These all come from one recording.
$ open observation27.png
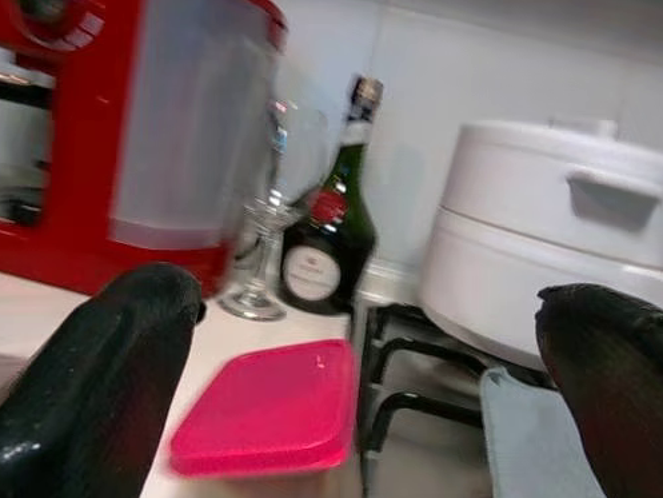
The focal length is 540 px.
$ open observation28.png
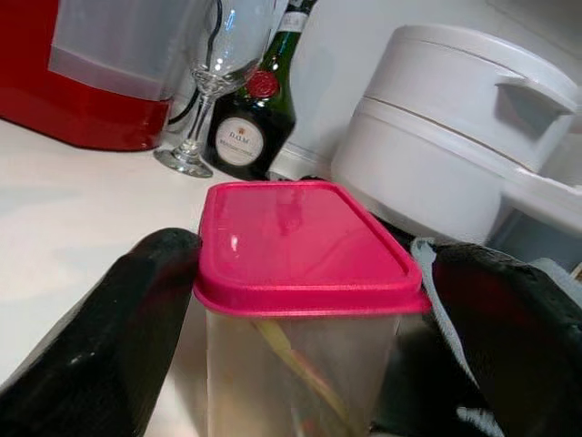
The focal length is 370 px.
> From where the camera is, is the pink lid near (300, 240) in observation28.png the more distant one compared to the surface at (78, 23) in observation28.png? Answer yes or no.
no
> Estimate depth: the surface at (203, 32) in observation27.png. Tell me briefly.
429 millimeters.
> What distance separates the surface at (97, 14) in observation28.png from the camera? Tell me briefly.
About 290 millimeters from the camera.
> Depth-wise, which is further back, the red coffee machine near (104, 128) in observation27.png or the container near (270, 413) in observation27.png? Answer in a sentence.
The red coffee machine is further away.
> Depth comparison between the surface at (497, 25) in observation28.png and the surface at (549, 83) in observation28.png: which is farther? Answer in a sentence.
The surface at (497, 25) in observation28.png is deeper.
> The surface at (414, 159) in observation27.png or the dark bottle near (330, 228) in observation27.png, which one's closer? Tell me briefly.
Should be the dark bottle near (330, 228) in observation27.png.
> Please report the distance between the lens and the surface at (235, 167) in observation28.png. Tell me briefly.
438 millimeters.
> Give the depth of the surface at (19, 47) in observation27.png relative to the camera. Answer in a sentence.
That's 431 millimeters.
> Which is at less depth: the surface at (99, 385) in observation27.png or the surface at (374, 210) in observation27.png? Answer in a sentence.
The surface at (99, 385) in observation27.png is closest.
